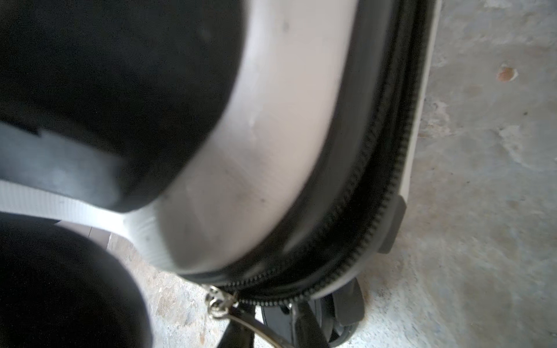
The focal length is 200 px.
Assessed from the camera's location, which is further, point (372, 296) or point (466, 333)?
point (372, 296)

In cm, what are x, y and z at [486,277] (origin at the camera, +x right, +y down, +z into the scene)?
(11.6, 4.4, 10.4)

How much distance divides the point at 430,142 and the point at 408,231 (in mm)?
59

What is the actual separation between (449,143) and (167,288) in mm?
385

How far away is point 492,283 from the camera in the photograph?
0.102 metres

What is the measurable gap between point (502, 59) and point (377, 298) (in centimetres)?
16.0

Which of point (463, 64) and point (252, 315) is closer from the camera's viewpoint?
point (252, 315)

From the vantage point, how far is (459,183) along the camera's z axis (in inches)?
4.70

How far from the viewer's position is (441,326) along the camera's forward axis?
110 millimetres

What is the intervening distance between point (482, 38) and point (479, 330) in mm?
166

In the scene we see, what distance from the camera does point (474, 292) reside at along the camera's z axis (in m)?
0.105

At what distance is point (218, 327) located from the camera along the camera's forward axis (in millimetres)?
221

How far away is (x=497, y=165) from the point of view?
111 millimetres

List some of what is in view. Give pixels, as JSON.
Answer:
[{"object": "black zipper band", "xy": [376, 210]}]

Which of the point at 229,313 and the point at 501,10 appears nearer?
the point at 229,313

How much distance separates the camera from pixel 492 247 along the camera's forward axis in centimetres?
10.5

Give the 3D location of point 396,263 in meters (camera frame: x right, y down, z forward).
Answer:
(0.085, 0.047, 0.130)

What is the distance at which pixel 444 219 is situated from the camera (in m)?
0.120
